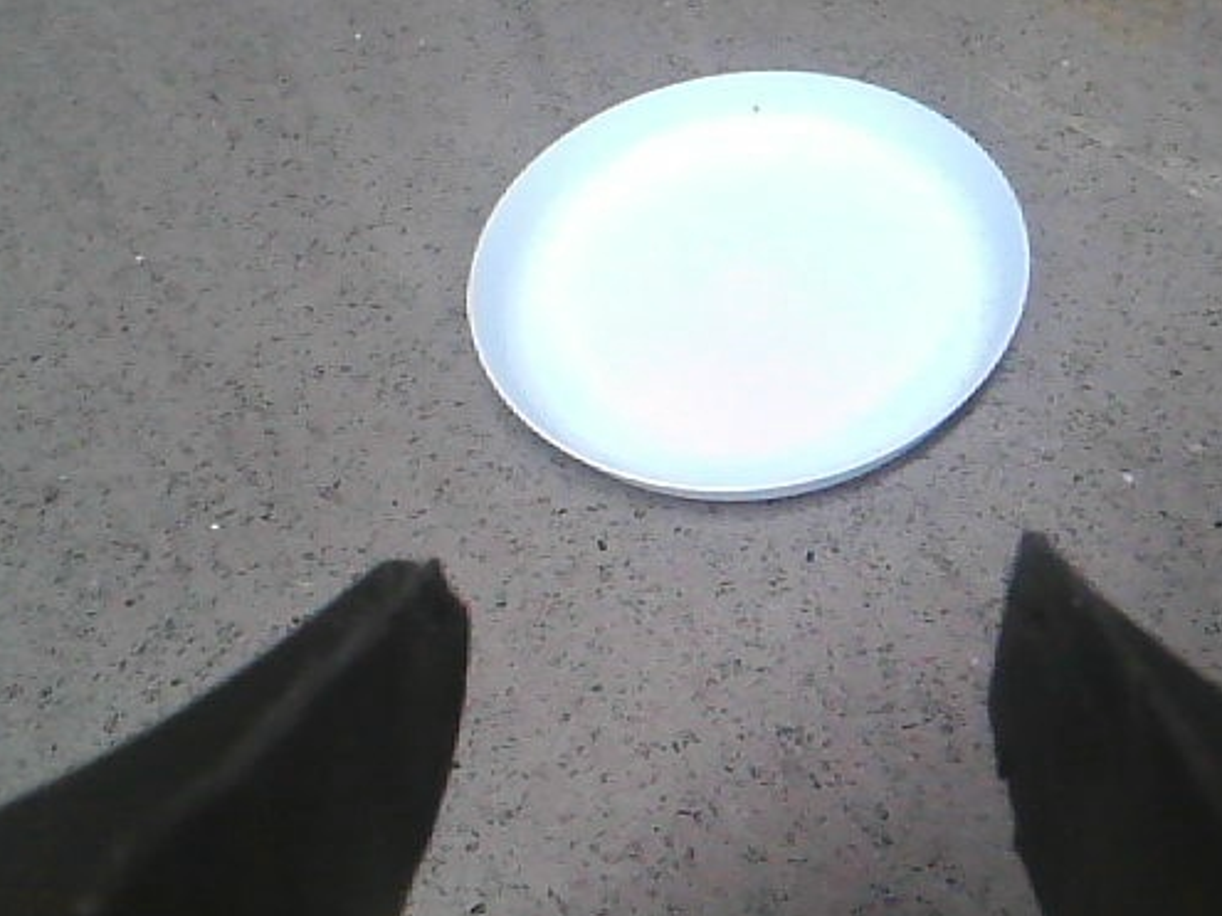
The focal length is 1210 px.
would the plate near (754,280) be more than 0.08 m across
Yep.

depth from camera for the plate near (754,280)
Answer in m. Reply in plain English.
The depth at the plate near (754,280) is 0.412 m.

